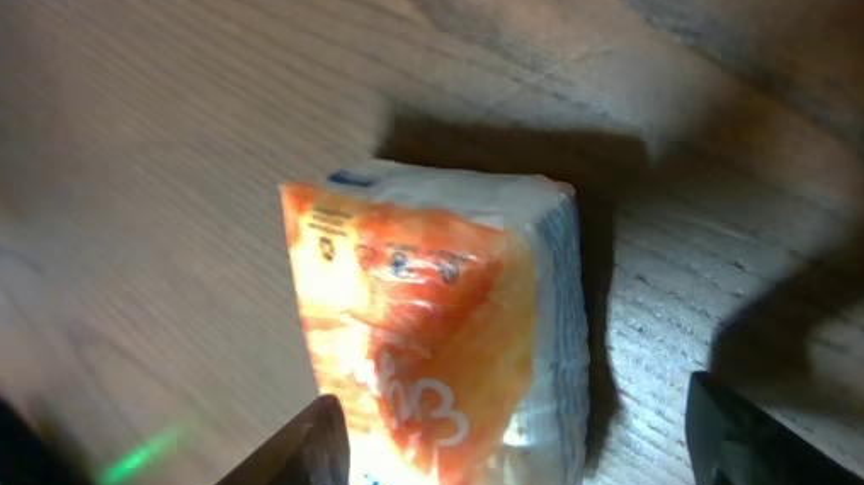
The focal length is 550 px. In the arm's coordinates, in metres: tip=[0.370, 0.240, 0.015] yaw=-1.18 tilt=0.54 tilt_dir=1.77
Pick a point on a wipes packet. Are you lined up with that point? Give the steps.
Wipes packet: pixel (432, 249)
Where the gripper would land: (497, 430)
Error right in the image ≈ -0.007 m
Error up in the image ≈ 0.034 m
Image right, in the arm's axes = (cos(yaw), sin(yaw)) = (cos(-1.18), sin(-1.18)) = (0.381, -0.925)
Image up, in the arm's axes = (-sin(yaw), cos(yaw)) = (0.925, 0.381)
Move = error right × image right + error up × image up = -0.007 × (0.381, -0.925) + 0.034 × (0.925, 0.381) = (0.029, 0.019) m
Target = tip + move = (0.370, 0.240) + (0.029, 0.019) = (0.399, 0.259) m
Length of the move = √(0.029² + 0.019²) = 0.035 m
Lined up (within 0.02 m)? 0.035 ≥ 0.02, so no
